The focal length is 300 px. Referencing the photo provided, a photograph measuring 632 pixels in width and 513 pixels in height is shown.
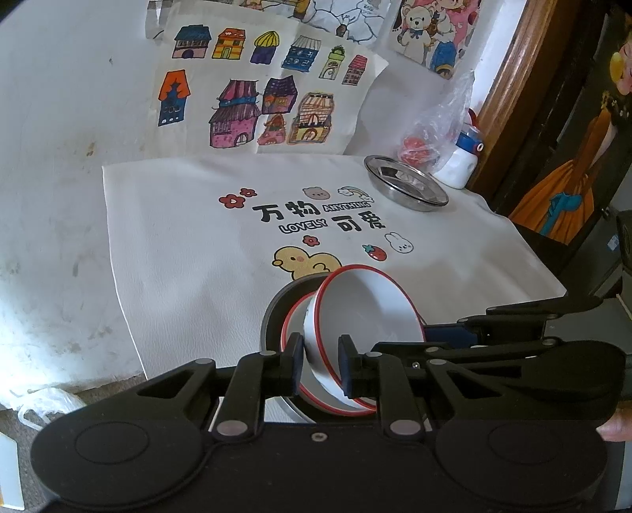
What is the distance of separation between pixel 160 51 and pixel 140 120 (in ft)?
0.33

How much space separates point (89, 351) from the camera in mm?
525

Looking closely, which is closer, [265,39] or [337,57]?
[265,39]

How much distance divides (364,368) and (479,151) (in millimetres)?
681

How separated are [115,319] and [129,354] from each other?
16.1 cm

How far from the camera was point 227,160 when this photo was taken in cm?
40.8

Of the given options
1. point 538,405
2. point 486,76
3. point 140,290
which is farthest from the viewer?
point 486,76

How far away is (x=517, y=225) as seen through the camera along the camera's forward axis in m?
0.95

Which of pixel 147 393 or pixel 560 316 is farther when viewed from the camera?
pixel 560 316

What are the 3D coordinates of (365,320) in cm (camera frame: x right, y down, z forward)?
(2.9, 3.0, 17.9)

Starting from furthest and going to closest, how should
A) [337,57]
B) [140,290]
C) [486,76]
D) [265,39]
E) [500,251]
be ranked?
1. [486,76]
2. [500,251]
3. [337,57]
4. [265,39]
5. [140,290]

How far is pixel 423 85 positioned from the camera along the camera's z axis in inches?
21.03

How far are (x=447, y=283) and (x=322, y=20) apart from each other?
430mm

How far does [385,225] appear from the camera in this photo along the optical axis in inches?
16.12

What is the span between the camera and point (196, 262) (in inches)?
10.14

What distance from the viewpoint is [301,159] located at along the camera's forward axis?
1.586 ft

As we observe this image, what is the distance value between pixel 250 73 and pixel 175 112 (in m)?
0.12

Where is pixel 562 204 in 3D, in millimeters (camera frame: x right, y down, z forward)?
(1003, -280, 884)

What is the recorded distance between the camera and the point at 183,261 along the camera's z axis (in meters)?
0.25

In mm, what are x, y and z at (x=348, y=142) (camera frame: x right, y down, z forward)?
(59, -257, 545)

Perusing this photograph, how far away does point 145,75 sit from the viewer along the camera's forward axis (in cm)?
26.4

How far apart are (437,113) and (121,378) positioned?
105.3 cm
